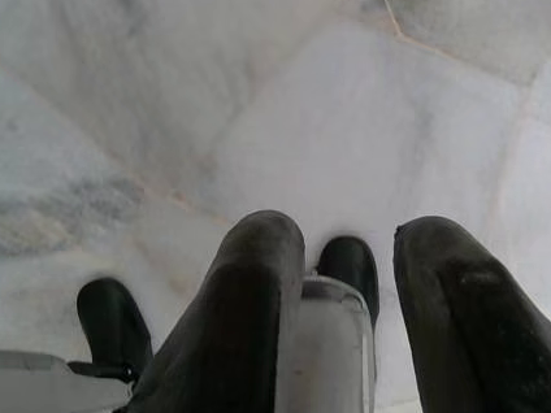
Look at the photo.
**Question:** depth from camera for the point at x=187, y=118
Answer in centimetres. Leave out the unit.
**Answer:** 66.7

**Question:** Give me the range from the camera to the point at x=104, y=191. Answer in centimetres. Leave out the unit.
**Answer:** 68.2

**Question:** From this vantage point, how far off is the point at x=113, y=334, in centimetres? Leave out the unit.
**Answer:** 64.0

**Question:** Tell me if the point at x=490, y=129 is nearer to the camera than 100 cm.
**Answer:** Yes

**Question:** Need depth of the point at x=356, y=95 from the camera. Answer in centimetres. Leave out the unit.
**Answer:** 63.7

**Question:** What is the distance between the point at x=490, y=129 and the point at x=104, y=191, measured point to point, in centimetres? Leave out the unit.
**Answer:** 48.3

**Question:** Work out how far the point at x=43, y=312 is from the camera's viewpoint. Answer in centimetres. Leave out the unit.
**Answer:** 69.6

**Question:** Tell me the distance from the camera to the point at x=255, y=131. Answer in centimetres. Leave out the unit.
**Answer:** 65.4

